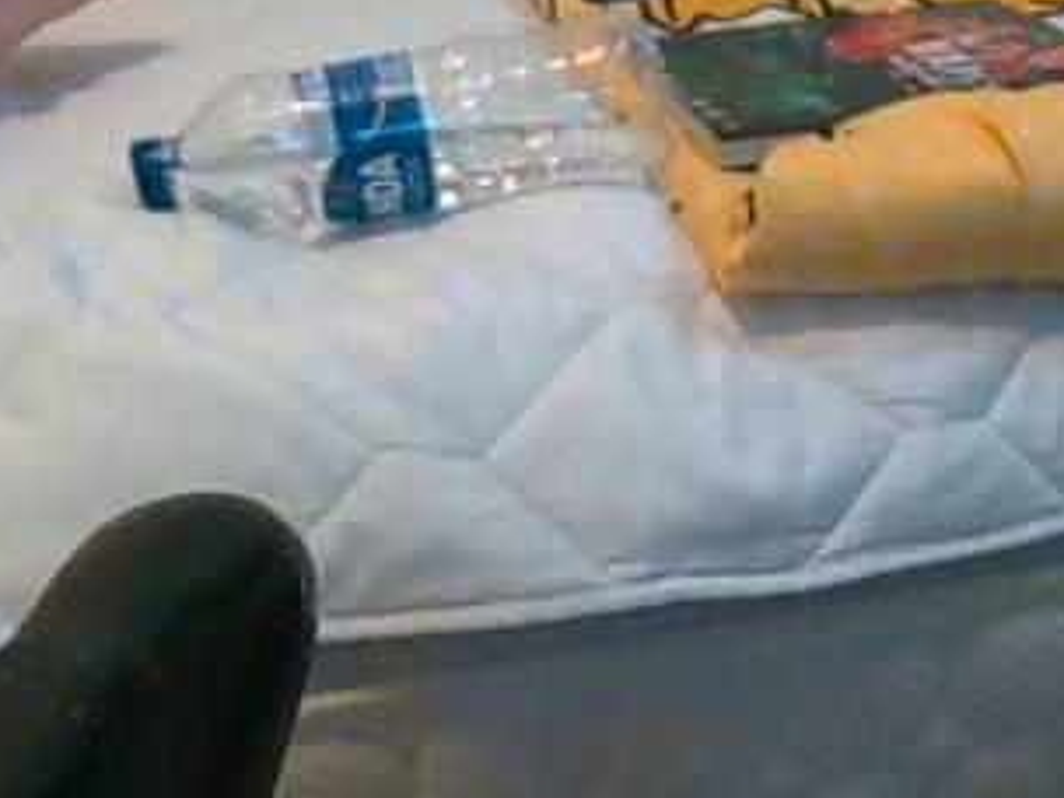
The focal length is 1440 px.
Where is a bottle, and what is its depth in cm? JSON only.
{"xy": [393, 145], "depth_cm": 53.0}
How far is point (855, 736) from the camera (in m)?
0.52
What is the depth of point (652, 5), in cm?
70.5
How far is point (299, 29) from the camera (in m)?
0.70
